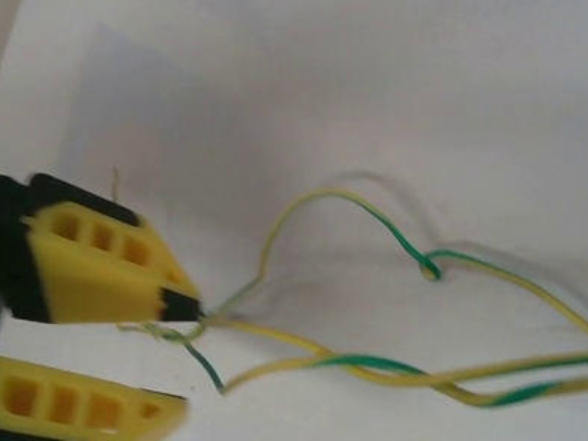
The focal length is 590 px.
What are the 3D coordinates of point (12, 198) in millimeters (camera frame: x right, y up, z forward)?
(-88, 7, 182)

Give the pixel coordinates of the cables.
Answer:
[500, 387]

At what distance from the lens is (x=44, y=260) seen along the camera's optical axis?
18.8cm

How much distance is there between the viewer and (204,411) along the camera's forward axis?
289 millimetres

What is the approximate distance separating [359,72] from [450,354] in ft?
0.456

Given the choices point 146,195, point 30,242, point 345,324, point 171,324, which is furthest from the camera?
point 146,195

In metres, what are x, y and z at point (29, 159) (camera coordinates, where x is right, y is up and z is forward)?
(-0.236, 0.054, 0.520)

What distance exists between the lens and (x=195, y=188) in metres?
0.343

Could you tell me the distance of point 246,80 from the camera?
0.339 metres

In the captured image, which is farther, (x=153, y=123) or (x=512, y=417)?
(x=153, y=123)

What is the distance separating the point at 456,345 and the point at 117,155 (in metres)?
0.288

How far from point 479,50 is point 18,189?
181 mm

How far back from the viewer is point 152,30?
0.428 meters

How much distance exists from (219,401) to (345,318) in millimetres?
83

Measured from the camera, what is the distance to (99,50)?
0.480 m

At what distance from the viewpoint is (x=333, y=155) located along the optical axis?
27.9 centimetres

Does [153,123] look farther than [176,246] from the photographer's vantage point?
Yes

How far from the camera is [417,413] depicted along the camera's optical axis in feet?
0.705
